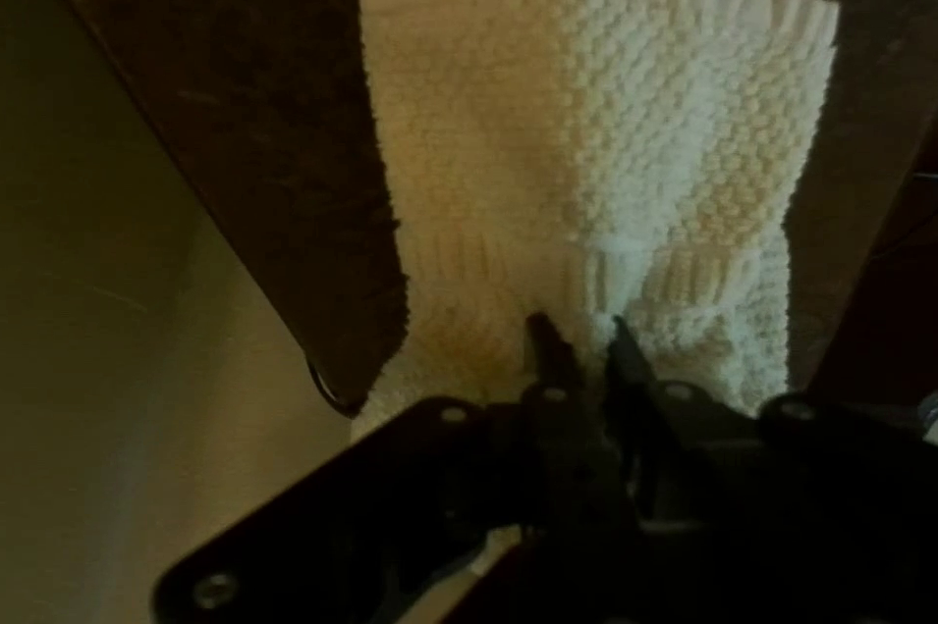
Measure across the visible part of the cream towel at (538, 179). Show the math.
Physical size ≈ 9.3 cm
Opposite edges: (386, 178), (796, 182)
Size in pixels = √((796 - 386)² + (182 - 178)²) = 410 px
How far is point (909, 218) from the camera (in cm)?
43.4
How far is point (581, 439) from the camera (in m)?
0.107
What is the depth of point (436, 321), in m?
0.177
